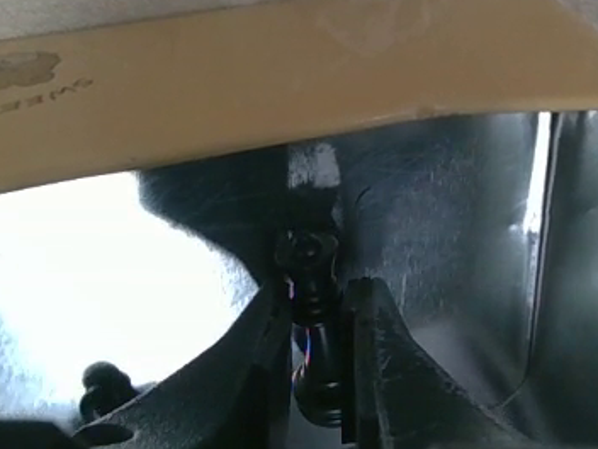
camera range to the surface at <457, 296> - 16.4 centimeters.
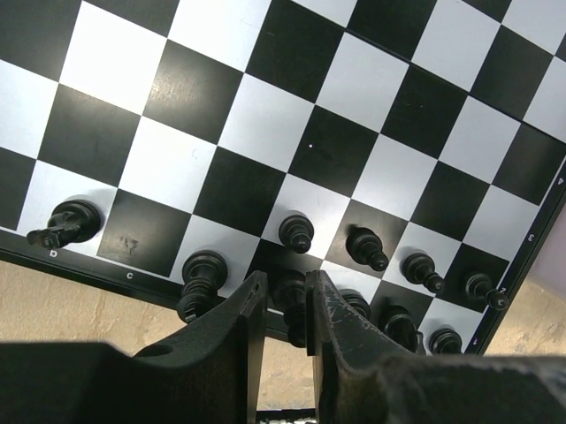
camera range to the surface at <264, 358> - 20.6 centimeters.
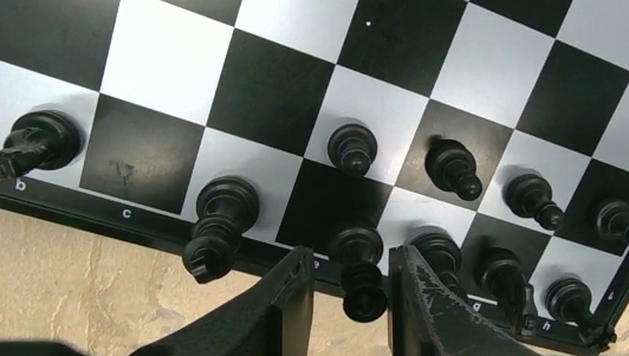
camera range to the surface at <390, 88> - 15.8 centimeters.
